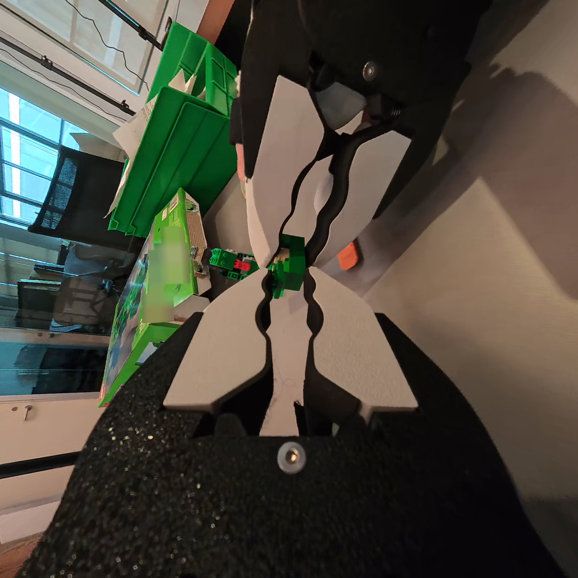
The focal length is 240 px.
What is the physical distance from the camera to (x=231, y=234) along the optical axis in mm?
356

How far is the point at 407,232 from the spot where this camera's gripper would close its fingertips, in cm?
8.4

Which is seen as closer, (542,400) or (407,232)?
(542,400)

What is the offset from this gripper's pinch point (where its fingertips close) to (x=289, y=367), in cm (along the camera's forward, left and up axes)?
(6.6, 0.0, -7.7)

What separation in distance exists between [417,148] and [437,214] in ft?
0.152

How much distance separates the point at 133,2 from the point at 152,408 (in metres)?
4.343

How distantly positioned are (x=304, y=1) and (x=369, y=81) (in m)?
0.035

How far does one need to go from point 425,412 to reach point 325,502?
0.113ft

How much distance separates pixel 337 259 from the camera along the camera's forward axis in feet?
0.647

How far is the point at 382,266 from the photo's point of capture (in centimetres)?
16.7

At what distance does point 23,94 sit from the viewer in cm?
280.4

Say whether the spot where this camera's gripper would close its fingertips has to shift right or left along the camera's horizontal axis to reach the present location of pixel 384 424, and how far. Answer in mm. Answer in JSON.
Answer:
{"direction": "right", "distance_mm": 23}

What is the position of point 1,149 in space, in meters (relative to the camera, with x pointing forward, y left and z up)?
(3.560, 4.214, 2.048)

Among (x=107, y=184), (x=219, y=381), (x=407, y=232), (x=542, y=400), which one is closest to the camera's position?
(x=219, y=381)

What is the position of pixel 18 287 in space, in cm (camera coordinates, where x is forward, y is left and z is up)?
(402.1, 448.5, 2.7)

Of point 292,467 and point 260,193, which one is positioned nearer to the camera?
point 292,467

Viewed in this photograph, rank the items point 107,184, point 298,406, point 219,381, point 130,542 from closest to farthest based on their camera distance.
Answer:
point 130,542 → point 219,381 → point 298,406 → point 107,184

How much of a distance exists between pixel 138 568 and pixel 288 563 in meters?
0.023

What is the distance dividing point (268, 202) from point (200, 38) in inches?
18.35

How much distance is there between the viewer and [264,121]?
0.102 meters

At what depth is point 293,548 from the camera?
3.9cm

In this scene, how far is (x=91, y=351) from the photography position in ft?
10.492

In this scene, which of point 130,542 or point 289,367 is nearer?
point 130,542

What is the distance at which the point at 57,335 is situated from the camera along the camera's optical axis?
2979 mm

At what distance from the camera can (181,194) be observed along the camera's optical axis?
378 millimetres

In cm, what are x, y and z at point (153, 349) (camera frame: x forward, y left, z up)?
(32.5, 18.2, -8.0)

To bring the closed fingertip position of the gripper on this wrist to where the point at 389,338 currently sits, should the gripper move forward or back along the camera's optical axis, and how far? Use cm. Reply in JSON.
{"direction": "back", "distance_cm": 6.0}
